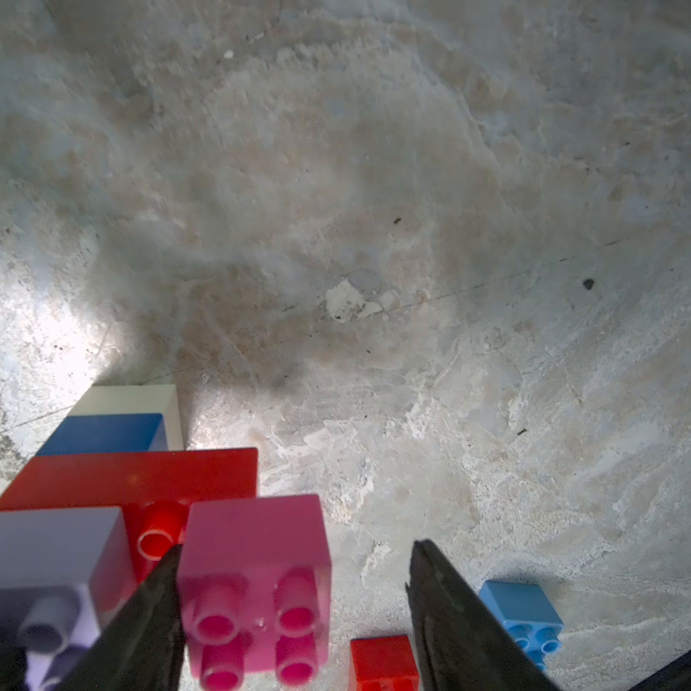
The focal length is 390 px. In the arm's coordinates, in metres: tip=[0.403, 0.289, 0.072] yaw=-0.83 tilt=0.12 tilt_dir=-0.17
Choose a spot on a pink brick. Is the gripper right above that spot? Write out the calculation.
Pink brick: pixel (253, 562)
Going straight down, the gripper lands at: (296, 562)
Gap right in the picture ≈ -0.010 m
Gap up in the picture ≈ 0.014 m
Picture right, in the arm's axes = (cos(yaw), sin(yaw)) = (cos(-0.83), sin(-0.83)) = (0.675, -0.738)
Picture up, in the arm's axes = (-sin(yaw), cos(yaw)) = (0.738, 0.675)
Move = gap right × picture right + gap up × picture up = -0.010 × (0.675, -0.738) + 0.014 × (0.738, 0.675) = (0.004, 0.017) m
Goal = tip + move = (0.403, 0.289) + (0.004, 0.017) = (0.407, 0.306) m
Length of the move = √(0.004² + 0.017²) = 0.017 m
Lined up (within 0.02 m)? 0.017 < 0.02, so yes
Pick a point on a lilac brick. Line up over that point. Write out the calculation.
Lilac brick: pixel (30, 555)
Going straight down, the gripper lands at: (296, 562)
Gap right in the picture ≈ -0.058 m
Gap up in the picture ≈ 0.011 m
Picture right, in the arm's axes = (cos(yaw), sin(yaw)) = (cos(-0.83), sin(-0.83)) = (0.675, -0.738)
Picture up, in the arm's axes = (-sin(yaw), cos(yaw)) = (0.738, 0.675)
Move = gap right × picture right + gap up × picture up = -0.058 × (0.675, -0.738) + 0.011 × (0.738, 0.675) = (-0.031, 0.050) m
Goal = tip + move = (0.403, 0.289) + (-0.031, 0.050) = (0.372, 0.339) m
Length of the move = √((-0.031)² + 0.050²) = 0.059 m
Lined up to begin with (within 0.02 m)? 0.059 ≥ 0.02, so no
